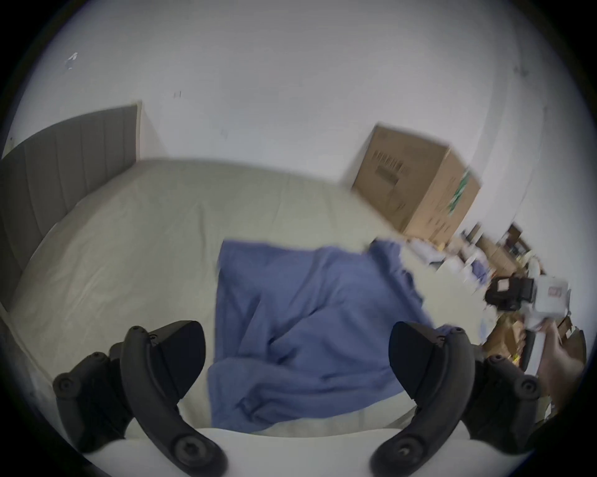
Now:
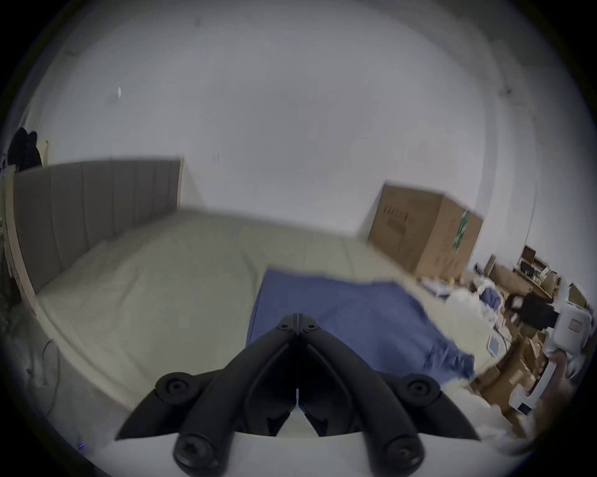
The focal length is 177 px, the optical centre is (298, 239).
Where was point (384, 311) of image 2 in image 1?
[374, 279]
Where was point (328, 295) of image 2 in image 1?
[306, 259]
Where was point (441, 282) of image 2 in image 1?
[431, 246]
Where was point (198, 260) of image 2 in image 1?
[146, 223]
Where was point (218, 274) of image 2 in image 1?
[166, 239]
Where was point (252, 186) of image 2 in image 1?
[219, 126]
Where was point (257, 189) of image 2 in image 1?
[225, 129]
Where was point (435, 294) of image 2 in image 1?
[425, 260]
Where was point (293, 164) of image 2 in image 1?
[269, 98]
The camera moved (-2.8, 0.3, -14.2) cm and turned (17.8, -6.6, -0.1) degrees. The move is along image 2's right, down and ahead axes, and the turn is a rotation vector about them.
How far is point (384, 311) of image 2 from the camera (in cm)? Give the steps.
Match in image 1: (374, 279)
Lens distortion: too large to triangulate
Depth by eye ≈ 51.3 cm
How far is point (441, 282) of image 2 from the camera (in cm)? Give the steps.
Match in image 1: (431, 246)
Lens distortion: too large to triangulate
Depth by eye ≈ 81.0 cm
